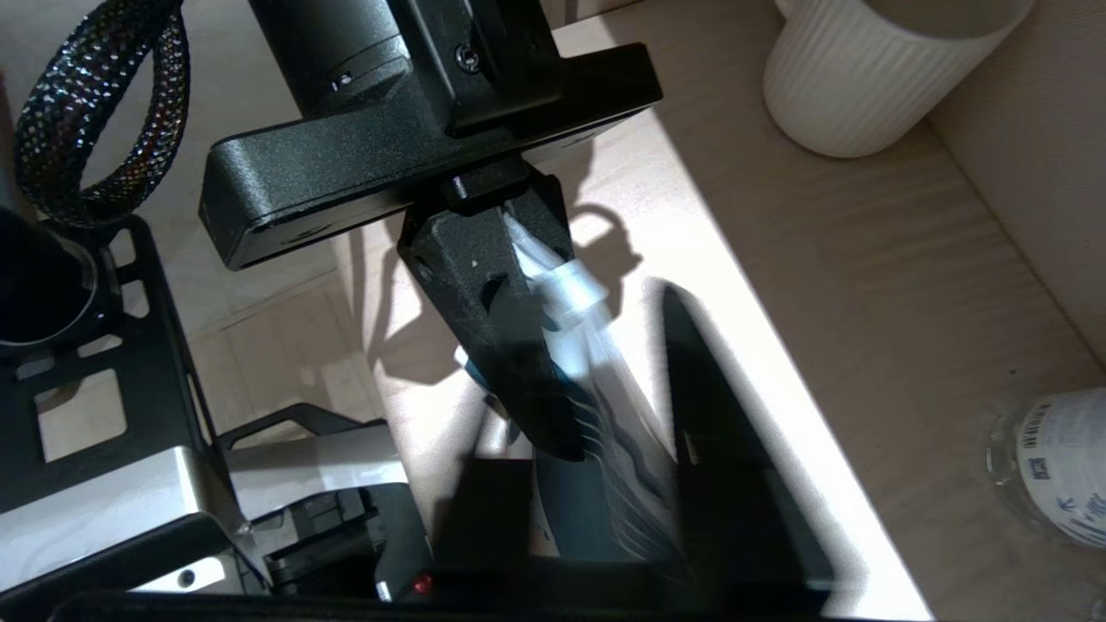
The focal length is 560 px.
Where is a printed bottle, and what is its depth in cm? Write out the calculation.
Location: (1054, 466)
Edges: (1045, 396), (1045, 529)
Size in the image = 529 - 396 = 133 px
Real size ~ 5.9 cm
Depth = focal length * real size / size in the image = 560 * 5.9 / 133 = 24.8 cm
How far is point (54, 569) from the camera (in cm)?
38.4
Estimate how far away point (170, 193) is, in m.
1.264
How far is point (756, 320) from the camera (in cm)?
29.8
